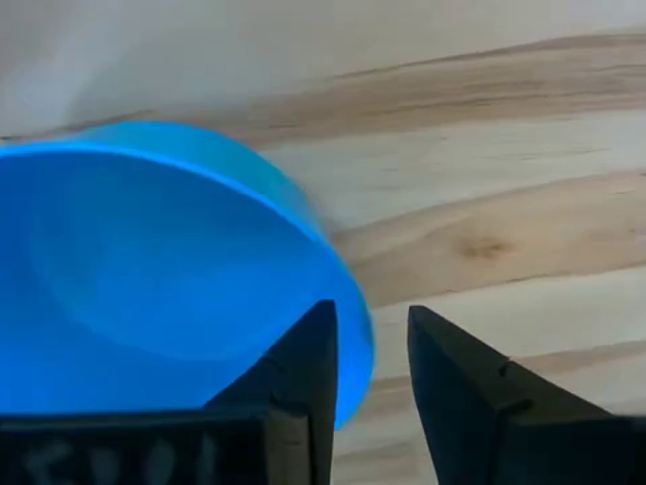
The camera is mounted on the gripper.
Question: Is the spot at pixel x=333, y=352 farther from the camera than the spot at pixel x=611, y=236, or is it the other way around?
Answer: spot at pixel x=611, y=236

Question: The spot at pixel x=19, y=369 and the spot at pixel x=638, y=301: which is further from the camera?
Answer: spot at pixel x=638, y=301

Question: Give me the range from the camera to the spot at pixel x=179, y=271. Report lengths in inches. Number only.
Answer: 5.9

